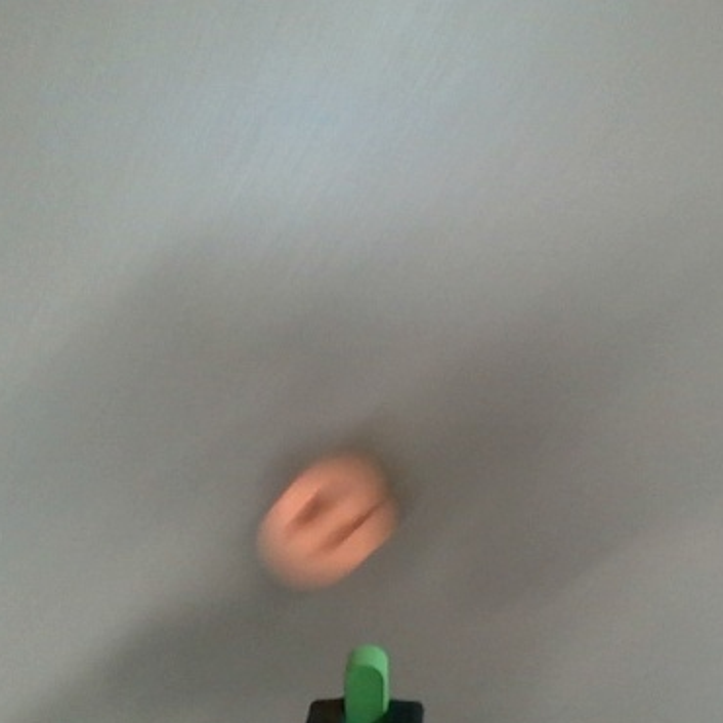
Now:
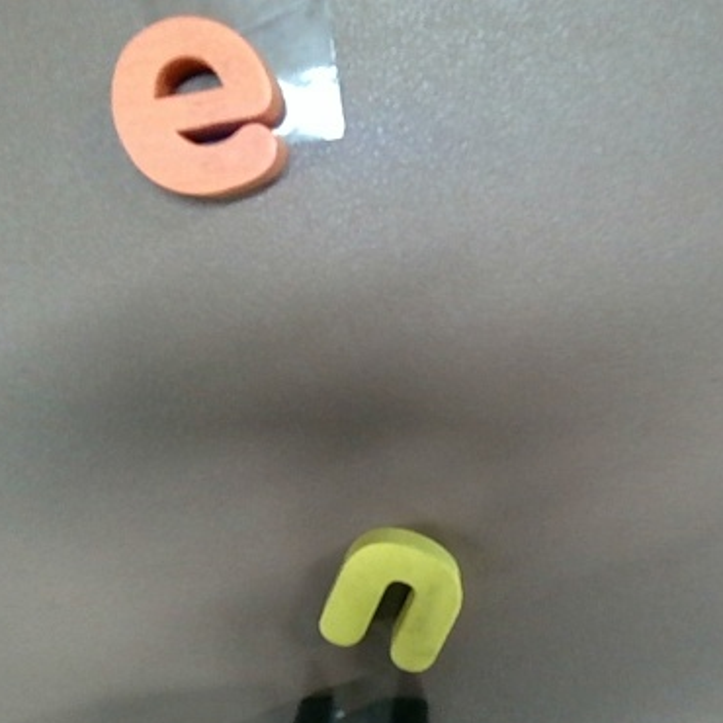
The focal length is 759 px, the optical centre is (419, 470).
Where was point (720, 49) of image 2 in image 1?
[628, 386]
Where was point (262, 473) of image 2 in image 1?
hidden
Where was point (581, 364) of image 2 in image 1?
[595, 587]
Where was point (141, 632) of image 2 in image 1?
out of view
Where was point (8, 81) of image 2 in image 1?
[190, 538]
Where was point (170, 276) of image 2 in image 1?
[320, 617]
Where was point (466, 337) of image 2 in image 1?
[517, 595]
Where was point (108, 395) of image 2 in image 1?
[296, 699]
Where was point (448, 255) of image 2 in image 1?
[493, 551]
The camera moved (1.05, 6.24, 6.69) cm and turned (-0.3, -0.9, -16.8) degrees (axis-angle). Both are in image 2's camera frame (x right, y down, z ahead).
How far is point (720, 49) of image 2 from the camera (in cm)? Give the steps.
In image 1: (628, 386)
Lens distortion: small
Corrected for the turn = (628, 386) rotated by (0.3, 0.9, 16.8) degrees = (657, 448)
Disparity in y = 448 - 49 = 399 px
Pixels from centre = 448 - 470 = -22 px
Depth = (focal length · move down - pixels from centre · move ahead) / disparity = (759 · 6.24 - (-22) · 6.69) / 399 = (4736.16 - (-147.18)) / 399 = 4883.34 / 399 = 12.2 cm
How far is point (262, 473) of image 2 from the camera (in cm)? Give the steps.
In image 1: hidden, so can't triangulate
Depth ≈ 14.2 cm
